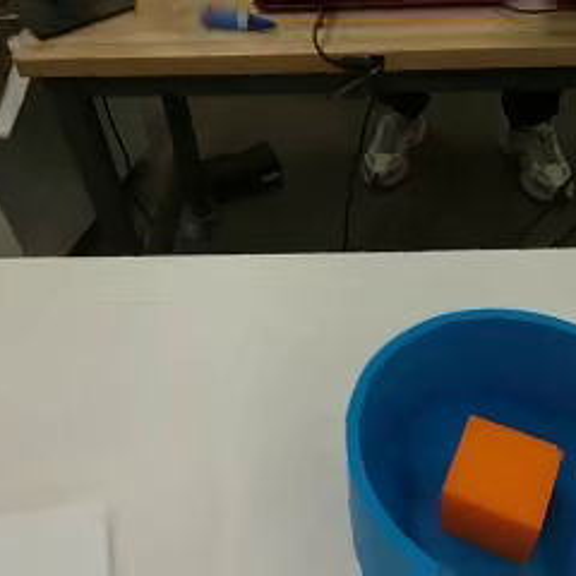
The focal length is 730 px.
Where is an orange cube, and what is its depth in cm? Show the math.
Position in the image: (505, 471)
Edges: (479, 542), (520, 432)
Apparent size = √((520 − 479)² + (542 − 432)²) = 117 px
Real size ≈ 6.6 cm
Depth = focal length × real size / apparent size = 730 × 6.6 / 117 = 41.2 cm
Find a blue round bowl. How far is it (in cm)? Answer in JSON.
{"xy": [538, 375], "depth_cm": 41.9}
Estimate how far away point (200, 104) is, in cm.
218.3
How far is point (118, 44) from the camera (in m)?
1.054
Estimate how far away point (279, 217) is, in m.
1.845
